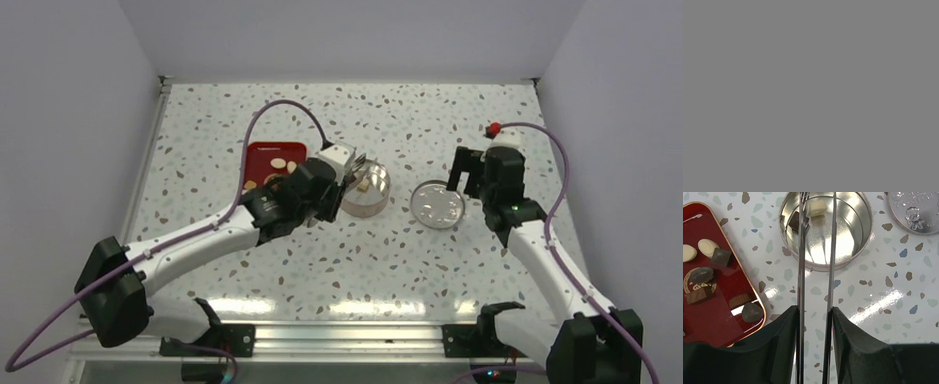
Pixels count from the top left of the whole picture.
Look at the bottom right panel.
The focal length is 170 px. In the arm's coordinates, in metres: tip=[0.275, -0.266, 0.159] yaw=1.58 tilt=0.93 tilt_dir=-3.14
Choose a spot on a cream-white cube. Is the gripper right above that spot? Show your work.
Cream-white cube: pixel (817, 208)
Where the gripper would land: (817, 303)
Error right in the picture ~ 0.000 m
Error up in the picture ~ 0.161 m
Picture right, in the arm's axes = (cos(yaw), sin(yaw)) = (cos(1.58), sin(1.58)) = (-0.009, 1.000)
Picture up, in the arm's axes = (-sin(yaw), cos(yaw)) = (-1.000, -0.009)
Move = error right * picture right + error up * picture up = 0.000 * (-0.009, 1.000) + 0.161 * (-1.000, -0.009) = (-0.161, -0.001) m
New position = tip + move = (0.275, -0.266) + (-0.161, -0.001) = (0.114, -0.267) m
Distance to move = sqrt((-0.161)**2 + (-0.001)**2) = 0.161 m
Lined up (within 0.02 m)? 0.161 >= 0.02, so no
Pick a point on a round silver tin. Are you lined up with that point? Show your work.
Round silver tin: pixel (856, 241)
Where the gripper would land: (817, 303)
Error right in the picture ~ 0.068 m
Error up in the picture ~ 0.109 m
Picture right, in the arm's axes = (cos(yaw), sin(yaw)) = (cos(1.58), sin(1.58)) = (-0.009, 1.000)
Picture up, in the arm's axes = (-sin(yaw), cos(yaw)) = (-1.000, -0.009)
Move = error right * picture right + error up * picture up = 0.068 * (-0.009, 1.000) + 0.109 * (-1.000, -0.009) = (-0.110, 0.067) m
New position = tip + move = (0.275, -0.266) + (-0.110, 0.067) = (0.165, -0.199) m
Distance to move = sqrt((-0.110)**2 + 0.067**2) = 0.129 m
Lined up (within 0.02 m)? 0.129 >= 0.02, so no
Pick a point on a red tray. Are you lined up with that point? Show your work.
Red tray: pixel (722, 327)
Where the gripper would land: (817, 303)
Error right in the picture ~ -0.159 m
Error up in the picture ~ -0.042 m
Picture right, in the arm's axes = (cos(yaw), sin(yaw)) = (cos(1.58), sin(1.58)) = (-0.009, 1.000)
Picture up, in the arm's axes = (-sin(yaw), cos(yaw)) = (-1.000, -0.009)
Move = error right * picture right + error up * picture up = -0.159 * (-0.009, 1.000) + (-0.042) * (-1.000, -0.009) = (0.043, -0.159) m
New position = tip + move = (0.275, -0.266) + (0.043, -0.159) = (0.318, -0.425) m
Distance to move = sqrt(0.043**2 + (-0.159)**2) = 0.165 m
Lined up (within 0.02 m)? 0.165 >= 0.02, so no
